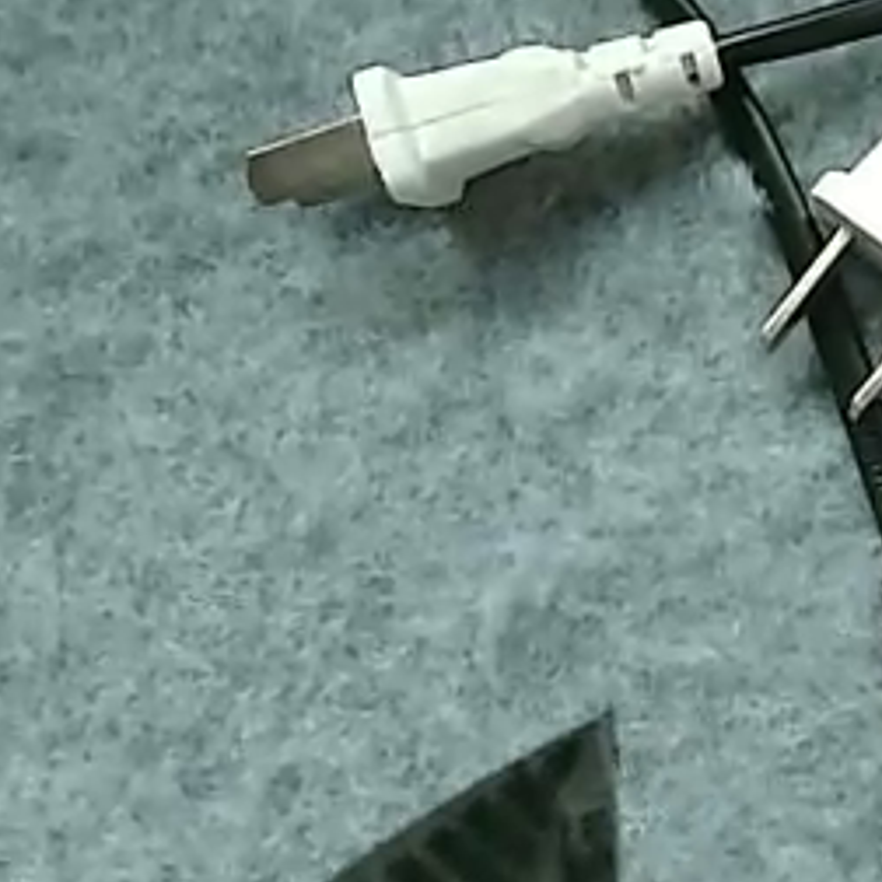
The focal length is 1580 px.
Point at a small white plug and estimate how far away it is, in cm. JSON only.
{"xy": [432, 131], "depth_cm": 16.9}
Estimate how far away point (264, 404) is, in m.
0.19
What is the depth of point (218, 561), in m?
0.19
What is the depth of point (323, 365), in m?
0.19
